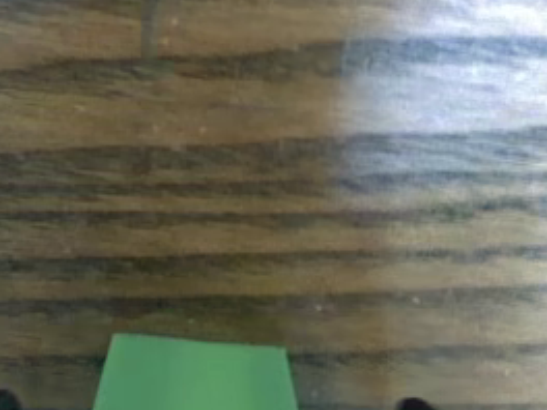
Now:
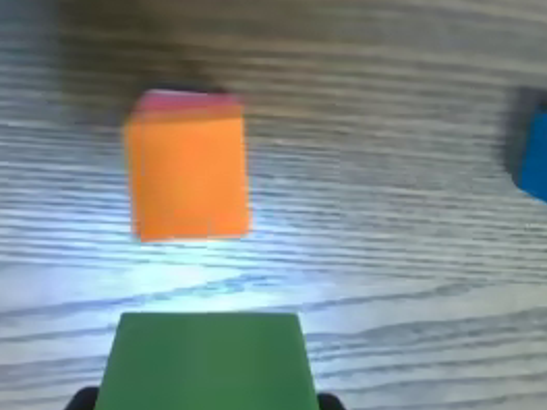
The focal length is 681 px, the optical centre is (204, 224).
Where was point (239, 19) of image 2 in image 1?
out of view
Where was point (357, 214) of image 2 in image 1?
out of view
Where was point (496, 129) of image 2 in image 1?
out of view
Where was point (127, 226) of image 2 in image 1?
out of view
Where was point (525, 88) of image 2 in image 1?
out of view
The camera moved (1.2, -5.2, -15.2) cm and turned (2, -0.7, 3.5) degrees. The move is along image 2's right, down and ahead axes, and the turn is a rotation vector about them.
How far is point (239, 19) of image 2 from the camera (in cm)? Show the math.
Same point in image 1: out of view, so can't triangulate
Estimated depth ≈ 21.2 cm
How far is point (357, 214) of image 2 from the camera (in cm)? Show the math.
Same point in image 1: out of view, so can't triangulate
Estimated depth ≈ 23.0 cm
